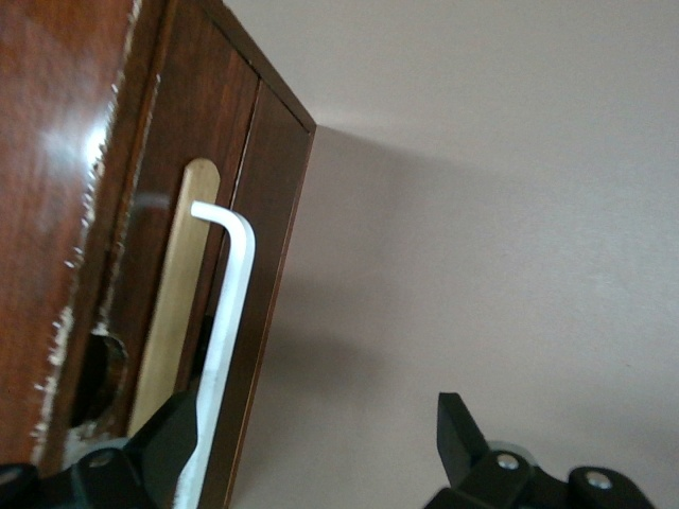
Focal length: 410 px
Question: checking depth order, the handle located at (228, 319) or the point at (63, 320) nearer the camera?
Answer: the point at (63, 320)

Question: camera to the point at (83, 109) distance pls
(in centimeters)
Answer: 14.3 centimeters

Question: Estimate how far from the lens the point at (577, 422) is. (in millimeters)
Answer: 298 millimeters

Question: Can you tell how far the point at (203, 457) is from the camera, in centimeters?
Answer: 19.2 centimeters

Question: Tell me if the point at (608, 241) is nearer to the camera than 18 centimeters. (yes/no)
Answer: no

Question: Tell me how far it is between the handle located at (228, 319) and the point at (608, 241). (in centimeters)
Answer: 27.3 centimeters

